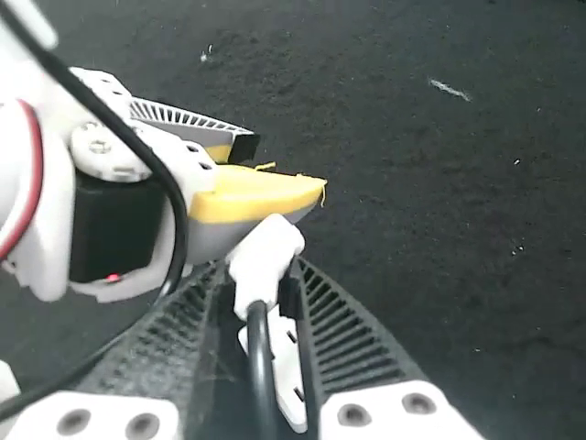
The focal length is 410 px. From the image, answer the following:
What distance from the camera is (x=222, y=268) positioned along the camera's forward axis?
0.404ft

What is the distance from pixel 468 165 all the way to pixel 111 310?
9.01 inches

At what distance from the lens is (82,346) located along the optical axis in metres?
0.216

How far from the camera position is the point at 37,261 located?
0.108 meters

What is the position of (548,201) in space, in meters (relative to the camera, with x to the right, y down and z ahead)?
(0.151, -0.007, 0.242)

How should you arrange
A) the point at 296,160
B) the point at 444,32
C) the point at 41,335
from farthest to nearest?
the point at 444,32, the point at 296,160, the point at 41,335

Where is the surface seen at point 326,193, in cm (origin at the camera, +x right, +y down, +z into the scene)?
(2.4, -1.3, 26.0)

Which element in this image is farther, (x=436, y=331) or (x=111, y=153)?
(x=436, y=331)

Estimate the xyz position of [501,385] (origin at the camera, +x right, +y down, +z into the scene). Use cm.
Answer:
(9.6, 7.7, 18.7)

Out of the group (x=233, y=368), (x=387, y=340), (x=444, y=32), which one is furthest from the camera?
(x=444, y=32)

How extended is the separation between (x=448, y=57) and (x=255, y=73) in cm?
15.4

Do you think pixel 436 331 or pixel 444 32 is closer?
pixel 436 331

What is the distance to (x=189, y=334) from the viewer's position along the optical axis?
0.311 ft

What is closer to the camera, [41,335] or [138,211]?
[138,211]

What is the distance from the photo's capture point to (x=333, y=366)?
0.281ft

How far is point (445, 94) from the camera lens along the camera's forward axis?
0.999 ft

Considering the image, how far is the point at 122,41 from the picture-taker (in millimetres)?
388

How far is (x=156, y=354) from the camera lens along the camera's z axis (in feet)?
0.288

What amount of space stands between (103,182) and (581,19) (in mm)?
408

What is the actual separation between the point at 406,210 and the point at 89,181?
0.186m

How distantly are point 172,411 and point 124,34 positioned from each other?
40.5 cm

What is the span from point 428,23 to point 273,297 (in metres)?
0.334

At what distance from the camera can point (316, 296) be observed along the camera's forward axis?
0.110 metres
